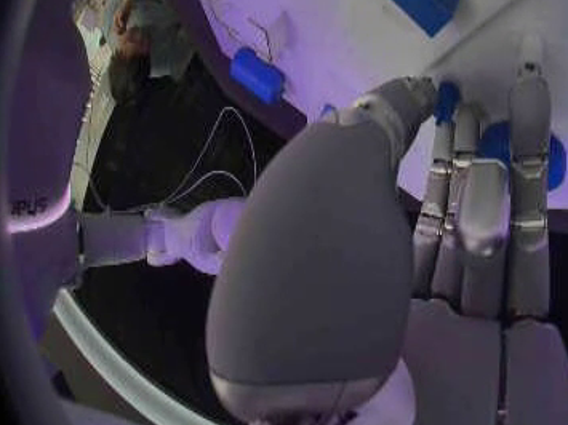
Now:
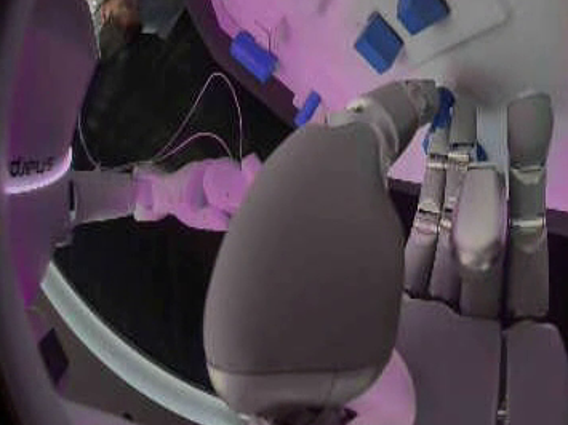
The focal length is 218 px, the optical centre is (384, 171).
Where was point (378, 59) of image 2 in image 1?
[430, 10]
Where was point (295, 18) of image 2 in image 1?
[297, 5]
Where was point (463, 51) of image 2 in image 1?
out of view
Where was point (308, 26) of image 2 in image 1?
[314, 12]
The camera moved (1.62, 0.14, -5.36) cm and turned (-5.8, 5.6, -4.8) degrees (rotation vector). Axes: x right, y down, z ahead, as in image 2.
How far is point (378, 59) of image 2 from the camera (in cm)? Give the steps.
In image 1: (430, 10)
Lens distortion: too large to triangulate
Estimated depth ≈ 11.1 cm
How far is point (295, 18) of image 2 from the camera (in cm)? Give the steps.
In image 1: (297, 5)
Lens distortion: too large to triangulate
Estimated depth ≈ 15.7 cm
